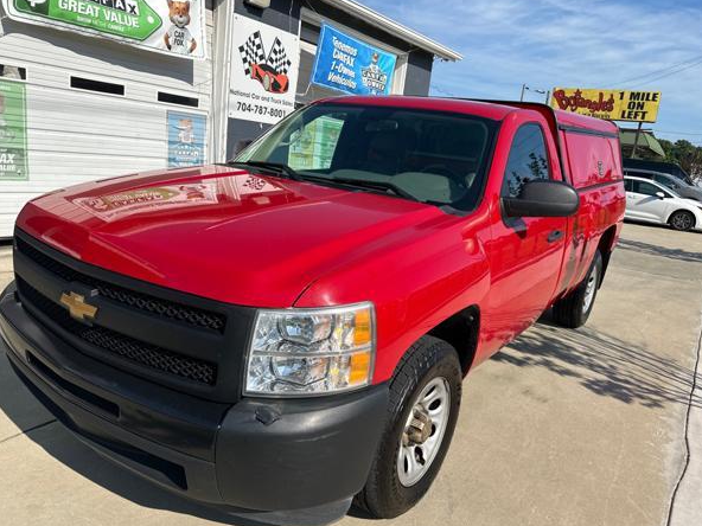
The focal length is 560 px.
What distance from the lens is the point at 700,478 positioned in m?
3.26

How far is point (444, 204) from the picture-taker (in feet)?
9.56

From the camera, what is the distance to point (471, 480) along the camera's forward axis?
2997mm

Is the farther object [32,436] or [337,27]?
[337,27]

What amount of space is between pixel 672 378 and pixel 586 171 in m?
1.94

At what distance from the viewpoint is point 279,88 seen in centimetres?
1028

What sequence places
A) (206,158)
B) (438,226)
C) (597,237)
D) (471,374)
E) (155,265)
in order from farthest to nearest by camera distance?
(206,158)
(597,237)
(471,374)
(438,226)
(155,265)

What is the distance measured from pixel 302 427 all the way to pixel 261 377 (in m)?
0.22

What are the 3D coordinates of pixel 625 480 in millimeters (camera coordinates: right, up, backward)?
(1561, -1237, -3162)

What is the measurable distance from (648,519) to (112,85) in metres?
7.90

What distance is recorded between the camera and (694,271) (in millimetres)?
10255

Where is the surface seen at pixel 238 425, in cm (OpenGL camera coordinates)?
(-37, -54, -185)

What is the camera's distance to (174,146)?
8.81 metres

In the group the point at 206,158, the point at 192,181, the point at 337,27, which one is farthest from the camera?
the point at 337,27

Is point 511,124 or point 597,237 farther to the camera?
point 597,237

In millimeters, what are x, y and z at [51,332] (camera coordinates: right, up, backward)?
(-1284, -298, -2424)

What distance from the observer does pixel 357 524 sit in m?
2.58

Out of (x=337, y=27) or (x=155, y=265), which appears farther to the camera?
(x=337, y=27)

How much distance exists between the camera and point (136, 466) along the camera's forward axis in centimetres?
208

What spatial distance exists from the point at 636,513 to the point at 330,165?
2.56 m

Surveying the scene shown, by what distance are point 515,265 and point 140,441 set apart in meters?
2.16

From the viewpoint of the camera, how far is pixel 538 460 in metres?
3.27

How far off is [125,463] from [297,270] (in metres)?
0.99
